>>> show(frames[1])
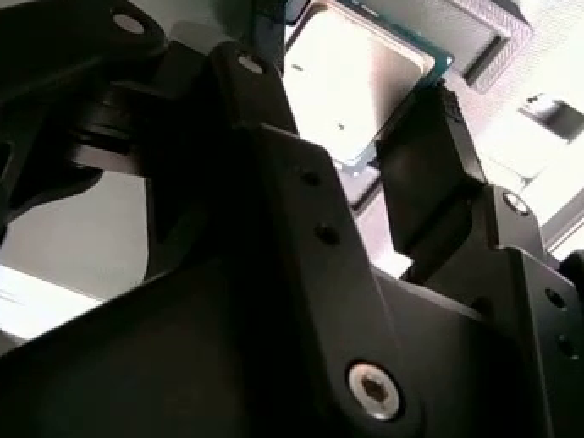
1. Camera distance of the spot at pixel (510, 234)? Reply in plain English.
Roughly 5 inches from the viewpoint.
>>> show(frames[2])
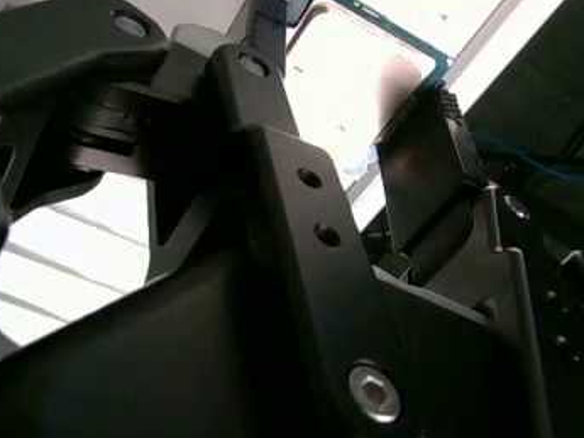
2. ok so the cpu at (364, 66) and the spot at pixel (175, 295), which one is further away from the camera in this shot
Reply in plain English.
The cpu at (364, 66) sits farther back.
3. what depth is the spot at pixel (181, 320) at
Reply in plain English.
It's 3 inches away.
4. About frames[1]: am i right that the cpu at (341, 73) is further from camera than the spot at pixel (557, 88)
nope
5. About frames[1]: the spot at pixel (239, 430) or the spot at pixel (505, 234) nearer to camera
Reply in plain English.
It's the spot at pixel (239, 430).
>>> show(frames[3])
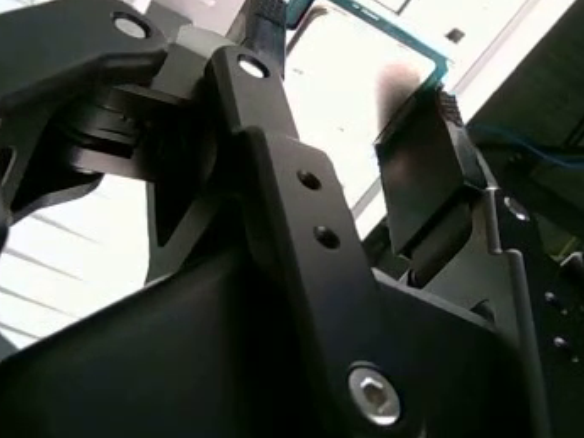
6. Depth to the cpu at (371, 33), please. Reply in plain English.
Close to 6 inches.
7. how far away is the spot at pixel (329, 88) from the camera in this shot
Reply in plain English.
Close to 6 inches.
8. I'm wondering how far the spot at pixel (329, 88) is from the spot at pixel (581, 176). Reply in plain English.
My estimate is 55 inches.
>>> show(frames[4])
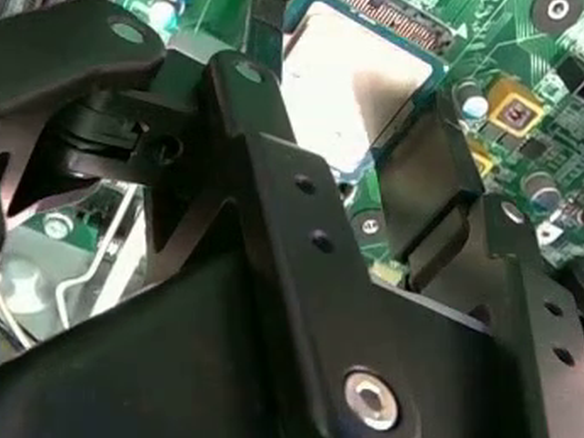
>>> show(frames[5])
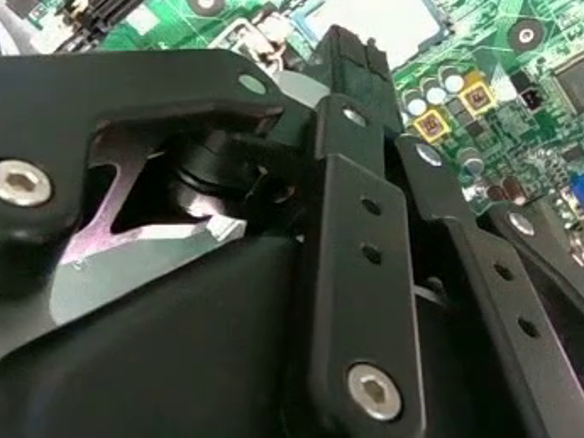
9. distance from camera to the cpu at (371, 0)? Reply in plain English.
The camera is 8 inches from the cpu at (371, 0).
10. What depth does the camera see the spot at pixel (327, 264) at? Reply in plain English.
It's roughly 3 inches from the lens.
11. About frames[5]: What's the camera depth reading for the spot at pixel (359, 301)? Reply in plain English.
Its depth is about 3 inches.
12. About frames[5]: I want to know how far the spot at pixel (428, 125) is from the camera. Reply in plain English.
It's about 9 inches away.
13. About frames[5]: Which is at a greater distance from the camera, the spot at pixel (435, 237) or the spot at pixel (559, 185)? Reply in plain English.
The spot at pixel (559, 185) is the more distant one.
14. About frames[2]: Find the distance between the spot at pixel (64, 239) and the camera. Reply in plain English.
I'd say 14 inches.
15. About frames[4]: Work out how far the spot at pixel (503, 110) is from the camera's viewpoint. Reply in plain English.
It's 6 inches away.
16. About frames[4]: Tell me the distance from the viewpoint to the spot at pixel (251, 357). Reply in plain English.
Depth: 3 inches.
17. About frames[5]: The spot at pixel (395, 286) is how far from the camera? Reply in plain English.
Depth: 3 inches.
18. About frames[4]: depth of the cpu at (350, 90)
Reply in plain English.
Its depth is about 6 inches.
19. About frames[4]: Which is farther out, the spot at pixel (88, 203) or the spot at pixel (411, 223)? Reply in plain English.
The spot at pixel (88, 203) is the more distant one.
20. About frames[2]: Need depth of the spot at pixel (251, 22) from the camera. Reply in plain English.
About 5 inches from the camera.
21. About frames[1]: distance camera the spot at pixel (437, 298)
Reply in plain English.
The depth is 4 inches.
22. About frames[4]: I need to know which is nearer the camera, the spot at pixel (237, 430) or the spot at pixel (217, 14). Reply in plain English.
That would be the spot at pixel (237, 430).
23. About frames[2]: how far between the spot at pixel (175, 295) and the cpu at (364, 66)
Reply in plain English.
About 3 inches, straight-line.
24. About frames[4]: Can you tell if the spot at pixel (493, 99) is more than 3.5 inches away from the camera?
yep
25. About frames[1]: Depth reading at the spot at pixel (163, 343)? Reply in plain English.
3 inches or so.
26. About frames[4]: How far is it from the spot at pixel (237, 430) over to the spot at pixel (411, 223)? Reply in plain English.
Around 3 inches, point to point.
